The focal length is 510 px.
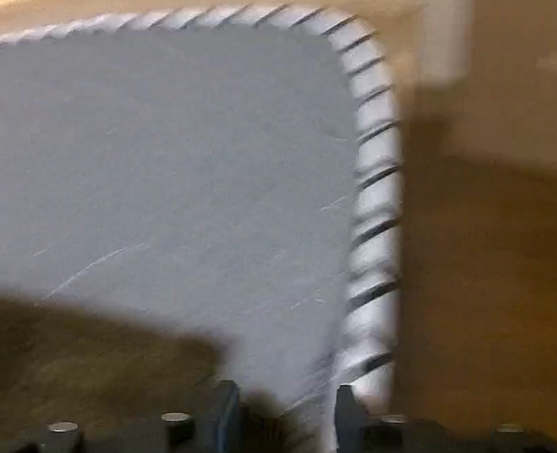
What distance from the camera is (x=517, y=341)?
80.4 cm

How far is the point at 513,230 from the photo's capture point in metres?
0.939

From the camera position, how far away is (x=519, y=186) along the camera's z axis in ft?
3.150

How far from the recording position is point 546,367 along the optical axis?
0.766 m

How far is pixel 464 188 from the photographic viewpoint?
3.160 feet

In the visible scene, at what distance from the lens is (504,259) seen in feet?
3.007

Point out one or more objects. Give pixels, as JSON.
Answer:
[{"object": "striped mattress piping", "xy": [376, 200]}]
